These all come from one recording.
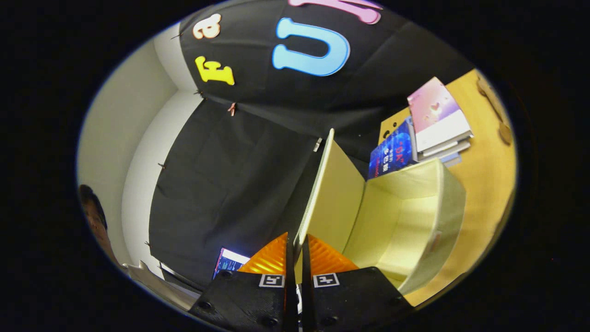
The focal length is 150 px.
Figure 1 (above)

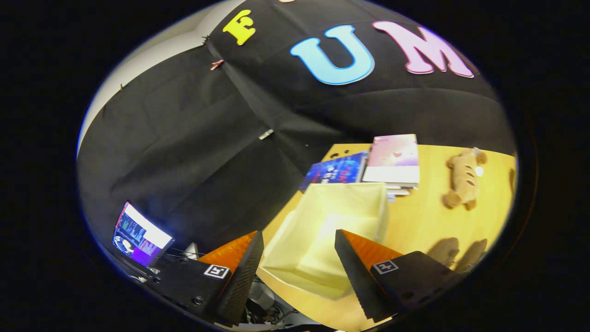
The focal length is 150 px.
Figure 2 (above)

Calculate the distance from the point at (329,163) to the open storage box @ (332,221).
The distance from the point at (329,163) to the open storage box @ (332,221) is 11.4 inches.

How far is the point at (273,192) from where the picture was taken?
From where the picture was taken, the point at (273,192) is about 41.0 inches away.

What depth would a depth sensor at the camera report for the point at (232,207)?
The estimated depth of the point at (232,207) from the camera is 34.4 inches.

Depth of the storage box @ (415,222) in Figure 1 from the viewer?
In camera coordinates, the storage box @ (415,222) in Figure 1 has a depth of 11.1 inches.

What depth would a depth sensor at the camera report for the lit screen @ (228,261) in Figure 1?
From the lens, the lit screen @ (228,261) in Figure 1 is about 26.3 inches away.

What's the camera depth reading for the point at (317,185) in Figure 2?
The depth of the point at (317,185) in Figure 2 is 15.2 inches.

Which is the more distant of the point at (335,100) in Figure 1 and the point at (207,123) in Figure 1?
Of the point at (335,100) in Figure 1 and the point at (207,123) in Figure 1, the camera is farther from the point at (207,123) in Figure 1.

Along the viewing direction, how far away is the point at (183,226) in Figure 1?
The photo places the point at (183,226) in Figure 1 at a depth of 32.2 inches.

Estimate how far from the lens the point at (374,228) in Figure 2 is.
The camera is separated from the point at (374,228) in Figure 2 by 13.6 inches.

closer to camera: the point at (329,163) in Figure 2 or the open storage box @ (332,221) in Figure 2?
Between the point at (329,163) in Figure 2 and the open storage box @ (332,221) in Figure 2, the lens is nearest to the open storage box @ (332,221) in Figure 2.

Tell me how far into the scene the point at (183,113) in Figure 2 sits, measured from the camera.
The camera sees the point at (183,113) in Figure 2 at a depth of 27.5 inches.

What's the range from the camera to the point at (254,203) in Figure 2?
The estimated depth of the point at (254,203) in Figure 2 from the camera is 37.8 inches.

